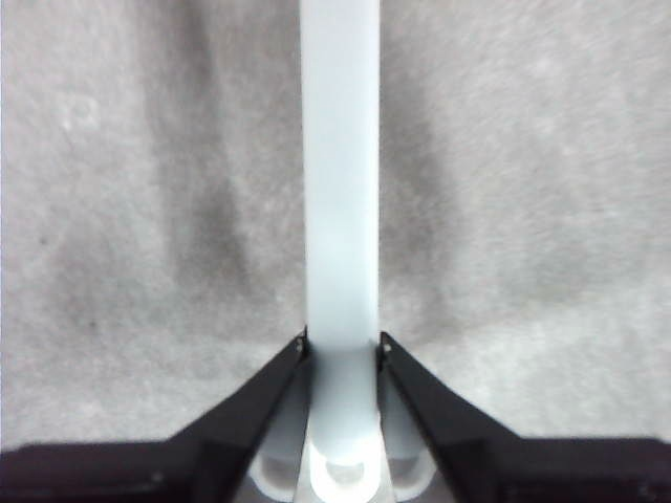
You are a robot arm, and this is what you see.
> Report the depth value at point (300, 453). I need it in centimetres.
~11.4 cm
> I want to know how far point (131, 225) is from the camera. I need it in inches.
~6.6 in
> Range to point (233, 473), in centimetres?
~6.8 cm
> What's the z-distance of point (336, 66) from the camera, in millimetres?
~108 mm
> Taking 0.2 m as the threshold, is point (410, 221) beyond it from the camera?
No
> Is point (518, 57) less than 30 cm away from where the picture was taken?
Yes
